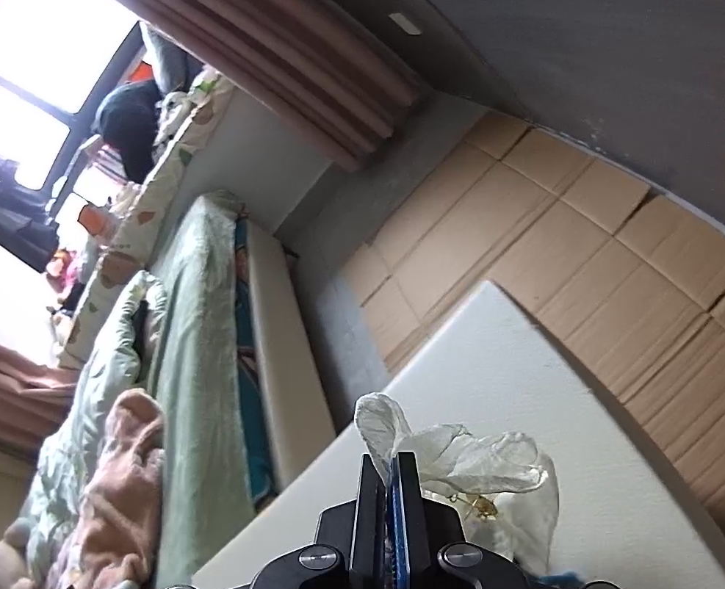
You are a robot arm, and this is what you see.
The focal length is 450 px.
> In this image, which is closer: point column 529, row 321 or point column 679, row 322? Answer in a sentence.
Of point column 529, row 321 and point column 679, row 322, the one in front from the camera's view is point column 529, row 321.
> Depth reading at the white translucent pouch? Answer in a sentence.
Along the camera's viewing axis, the white translucent pouch is 13.2 centimeters out.
